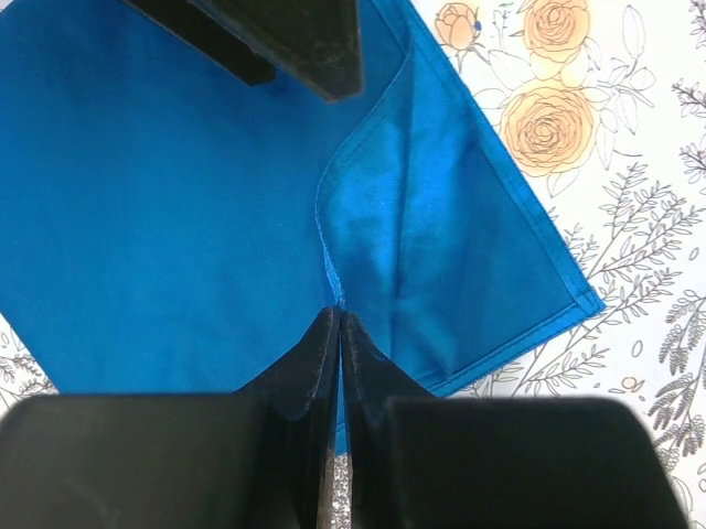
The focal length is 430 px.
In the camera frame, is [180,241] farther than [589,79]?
Yes

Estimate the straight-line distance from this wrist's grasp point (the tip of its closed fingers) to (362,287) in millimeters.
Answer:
52

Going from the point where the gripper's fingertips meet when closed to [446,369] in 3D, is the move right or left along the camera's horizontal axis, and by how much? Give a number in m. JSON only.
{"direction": "right", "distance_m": 0.048}

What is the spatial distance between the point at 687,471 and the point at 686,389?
0.041 metres

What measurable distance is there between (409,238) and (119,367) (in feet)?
0.519

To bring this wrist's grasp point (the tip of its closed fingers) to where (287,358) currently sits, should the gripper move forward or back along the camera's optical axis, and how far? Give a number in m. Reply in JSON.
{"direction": "back", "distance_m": 0.051}

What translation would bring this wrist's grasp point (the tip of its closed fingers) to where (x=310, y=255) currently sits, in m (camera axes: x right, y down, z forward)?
(-0.014, -0.024, 0.050)

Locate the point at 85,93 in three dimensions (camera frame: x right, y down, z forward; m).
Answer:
(-0.118, -0.080, 0.196)

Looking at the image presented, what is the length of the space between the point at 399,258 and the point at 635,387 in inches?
4.90

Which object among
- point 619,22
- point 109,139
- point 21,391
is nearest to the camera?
point 619,22

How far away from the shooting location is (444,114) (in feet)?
0.593

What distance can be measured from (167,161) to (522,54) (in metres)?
0.162

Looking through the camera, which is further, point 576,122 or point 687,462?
point 687,462

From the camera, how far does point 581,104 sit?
0.179 meters

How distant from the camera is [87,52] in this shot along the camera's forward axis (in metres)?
0.192

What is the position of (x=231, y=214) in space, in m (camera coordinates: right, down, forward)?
(-0.052, -0.025, 0.200)

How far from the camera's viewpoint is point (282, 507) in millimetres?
44

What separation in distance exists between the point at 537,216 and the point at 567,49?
0.227 ft

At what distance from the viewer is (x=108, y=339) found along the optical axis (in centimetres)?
21.5

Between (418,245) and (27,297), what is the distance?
0.196 metres

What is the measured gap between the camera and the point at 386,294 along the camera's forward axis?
0.198 meters

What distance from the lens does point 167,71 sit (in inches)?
7.51

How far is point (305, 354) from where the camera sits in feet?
0.331

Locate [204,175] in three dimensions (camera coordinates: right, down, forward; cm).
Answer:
(-6.4, -4.3, 19.8)

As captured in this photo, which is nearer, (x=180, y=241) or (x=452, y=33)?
(x=452, y=33)

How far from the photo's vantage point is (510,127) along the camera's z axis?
18.3cm

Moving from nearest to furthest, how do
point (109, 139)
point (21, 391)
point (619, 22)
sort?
point (619, 22)
point (109, 139)
point (21, 391)
